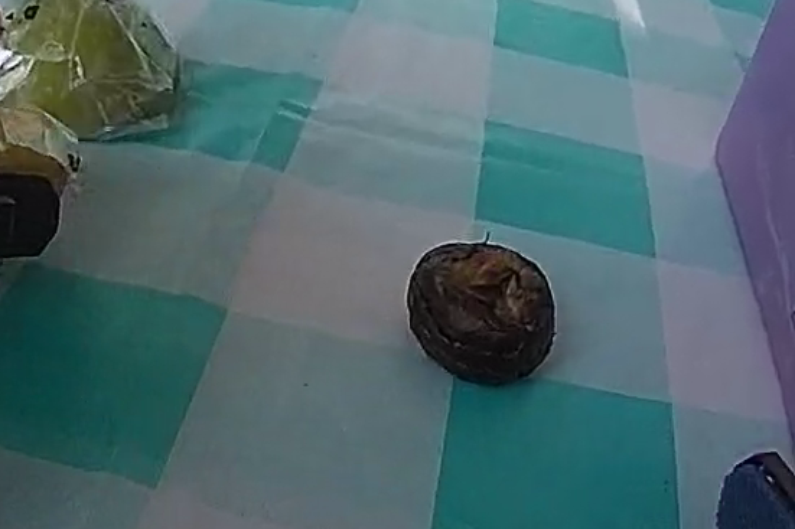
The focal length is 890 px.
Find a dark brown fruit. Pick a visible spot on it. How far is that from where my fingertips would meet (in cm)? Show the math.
Where the fingertips would meet: pixel (362, 467), depth ~ 12.9 cm
Dark brown fruit: pixel (481, 309), depth ~ 20.3 cm
Ahead = object depth - fingertip depth = 20.3 - 12.9 = 7.4 cm
Right of the fingertips ~ 2.8 cm
Down from the fingertips ~ -1.7 cm
Straight-line distance = sqrt(ahead**2 + right**2 + down**2) = sqrt(7.4**2 + 2.8**2 + (-1.7)**2) = 8.1 cm
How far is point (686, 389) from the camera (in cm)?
21.8
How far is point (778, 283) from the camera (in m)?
0.226
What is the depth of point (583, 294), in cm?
24.1
